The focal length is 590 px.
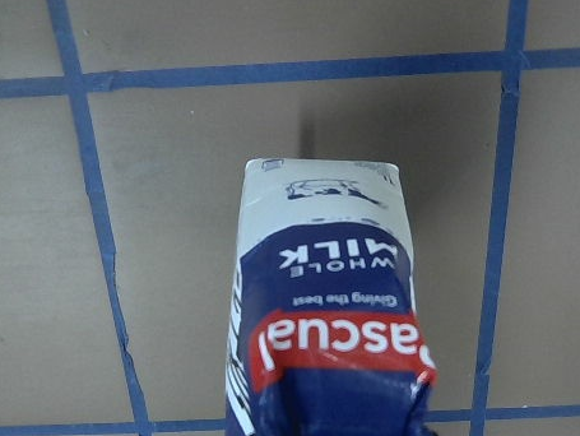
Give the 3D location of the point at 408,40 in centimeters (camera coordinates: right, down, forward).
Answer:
(6.3, -9.4, 31.9)

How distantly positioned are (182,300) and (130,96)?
130 millimetres

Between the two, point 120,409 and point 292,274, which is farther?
point 120,409

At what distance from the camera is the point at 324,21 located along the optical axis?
0.317 m

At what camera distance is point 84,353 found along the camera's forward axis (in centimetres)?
39.6

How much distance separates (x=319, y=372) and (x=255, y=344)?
1.9cm

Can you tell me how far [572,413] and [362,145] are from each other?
24.8cm

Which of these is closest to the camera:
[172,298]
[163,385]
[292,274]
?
[292,274]

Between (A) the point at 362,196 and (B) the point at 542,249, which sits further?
(B) the point at 542,249

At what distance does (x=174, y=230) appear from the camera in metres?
0.362

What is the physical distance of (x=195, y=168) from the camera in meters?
0.348

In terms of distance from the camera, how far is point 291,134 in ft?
1.112

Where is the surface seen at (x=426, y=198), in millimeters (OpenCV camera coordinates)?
(81, -12, 351)

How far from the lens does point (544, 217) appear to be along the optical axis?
13.94 inches

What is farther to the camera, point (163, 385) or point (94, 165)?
point (163, 385)

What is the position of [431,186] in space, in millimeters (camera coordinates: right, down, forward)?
(83, -18, 349)

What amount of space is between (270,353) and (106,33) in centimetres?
23.7

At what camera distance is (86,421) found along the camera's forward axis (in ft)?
1.370

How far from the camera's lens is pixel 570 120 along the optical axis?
0.333m

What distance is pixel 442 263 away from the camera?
1.202ft

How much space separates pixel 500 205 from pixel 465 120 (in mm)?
57

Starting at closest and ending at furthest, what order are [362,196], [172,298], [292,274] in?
[292,274] < [362,196] < [172,298]

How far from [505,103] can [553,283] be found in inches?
4.78
